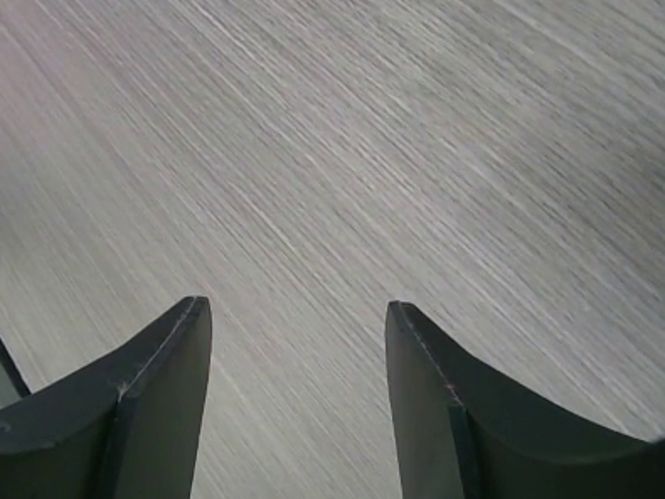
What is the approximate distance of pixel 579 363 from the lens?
7.65 inches

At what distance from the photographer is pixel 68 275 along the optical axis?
399mm

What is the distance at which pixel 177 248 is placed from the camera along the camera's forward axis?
317 mm

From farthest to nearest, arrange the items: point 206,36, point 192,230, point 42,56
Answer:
point 42,56, point 192,230, point 206,36

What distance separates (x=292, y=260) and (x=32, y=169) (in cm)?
22.9

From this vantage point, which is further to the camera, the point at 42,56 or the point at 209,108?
the point at 42,56

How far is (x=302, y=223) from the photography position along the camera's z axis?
257 mm

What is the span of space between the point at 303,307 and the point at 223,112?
89 millimetres

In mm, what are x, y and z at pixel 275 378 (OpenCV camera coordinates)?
(-25, 56, 287)

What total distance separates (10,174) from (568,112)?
1.219 ft

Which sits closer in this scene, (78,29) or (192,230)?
(192,230)

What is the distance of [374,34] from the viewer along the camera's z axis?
0.22m

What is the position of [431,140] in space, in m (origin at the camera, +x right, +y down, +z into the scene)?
(0.032, -0.035, 0.212)

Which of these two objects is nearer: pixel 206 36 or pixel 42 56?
pixel 206 36

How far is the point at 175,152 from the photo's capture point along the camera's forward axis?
0.30 metres

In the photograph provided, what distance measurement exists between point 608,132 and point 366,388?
0.421 ft

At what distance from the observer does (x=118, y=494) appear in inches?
3.05

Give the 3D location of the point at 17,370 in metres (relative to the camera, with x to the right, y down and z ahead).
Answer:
(-0.241, 0.092, 0.495)

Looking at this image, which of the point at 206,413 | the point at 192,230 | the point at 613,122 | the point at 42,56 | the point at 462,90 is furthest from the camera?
the point at 42,56

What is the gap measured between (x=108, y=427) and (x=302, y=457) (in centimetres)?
22.0

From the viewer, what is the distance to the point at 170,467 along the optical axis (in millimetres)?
106

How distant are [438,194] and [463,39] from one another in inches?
1.91

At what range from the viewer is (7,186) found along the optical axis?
43.5 centimetres
